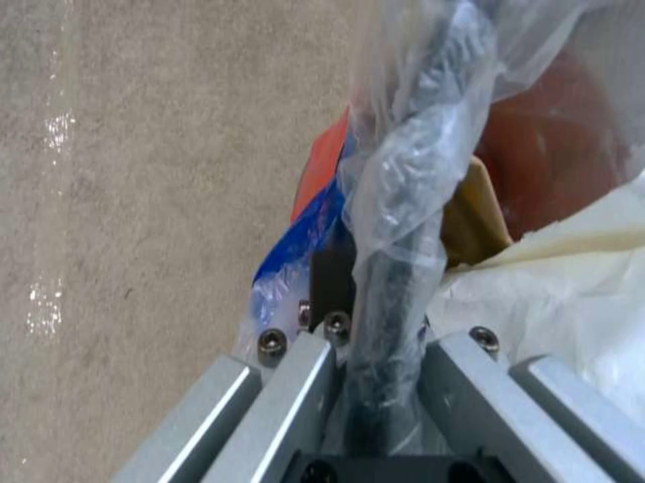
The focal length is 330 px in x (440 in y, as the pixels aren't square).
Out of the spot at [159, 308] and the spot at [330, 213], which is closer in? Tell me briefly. Should be the spot at [330, 213].
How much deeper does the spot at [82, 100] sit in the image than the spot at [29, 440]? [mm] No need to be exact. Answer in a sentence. The spot at [82, 100] sits 93 millimeters further back.
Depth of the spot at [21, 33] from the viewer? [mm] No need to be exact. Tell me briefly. Roughly 518 millimeters.
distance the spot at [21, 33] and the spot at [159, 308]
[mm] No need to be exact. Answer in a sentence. It's about 411 millimeters.
